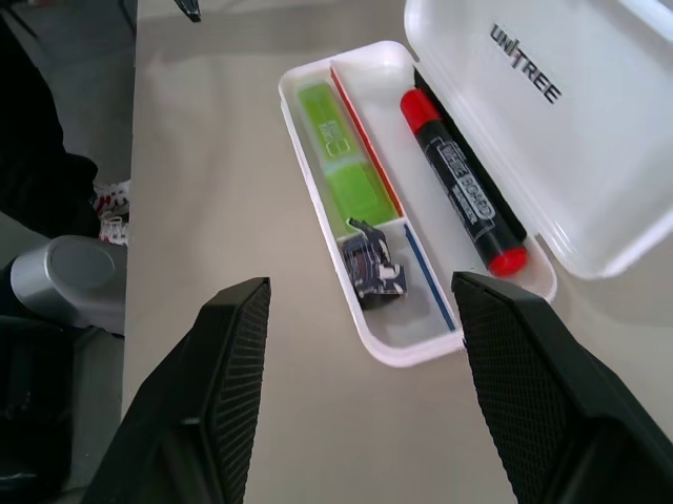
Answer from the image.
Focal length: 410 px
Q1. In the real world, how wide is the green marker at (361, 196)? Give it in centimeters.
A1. 2.3 cm

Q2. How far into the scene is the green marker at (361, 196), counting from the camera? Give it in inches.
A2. 7.8 in

